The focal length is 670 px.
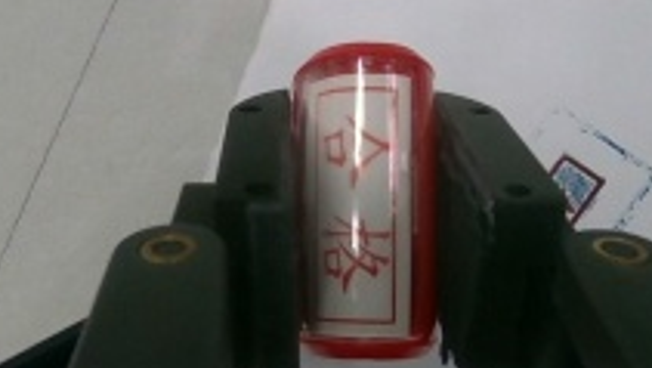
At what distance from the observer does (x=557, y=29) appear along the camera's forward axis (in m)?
0.14

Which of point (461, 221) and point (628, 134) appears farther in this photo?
point (628, 134)

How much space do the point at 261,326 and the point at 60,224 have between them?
0.214ft

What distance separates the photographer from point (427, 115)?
107mm

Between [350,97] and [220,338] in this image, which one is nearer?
[220,338]

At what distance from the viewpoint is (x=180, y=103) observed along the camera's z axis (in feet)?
0.45

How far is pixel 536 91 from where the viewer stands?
133mm

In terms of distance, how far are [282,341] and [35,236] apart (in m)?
0.07

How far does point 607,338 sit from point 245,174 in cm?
4.8

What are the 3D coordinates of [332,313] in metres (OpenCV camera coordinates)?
(0.001, 0.020, 0.100)

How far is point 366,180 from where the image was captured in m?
0.10

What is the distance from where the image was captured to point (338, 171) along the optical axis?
10.2 cm

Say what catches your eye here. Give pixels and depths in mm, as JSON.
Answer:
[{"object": "little red stamp", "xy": [363, 208], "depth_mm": 101}]

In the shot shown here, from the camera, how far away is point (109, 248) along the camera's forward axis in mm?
132

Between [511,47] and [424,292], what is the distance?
59 mm

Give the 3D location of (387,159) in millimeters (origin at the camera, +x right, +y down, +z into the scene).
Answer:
(9, -4, 102)

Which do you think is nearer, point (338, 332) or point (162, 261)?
point (162, 261)

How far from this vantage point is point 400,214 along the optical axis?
0.332ft
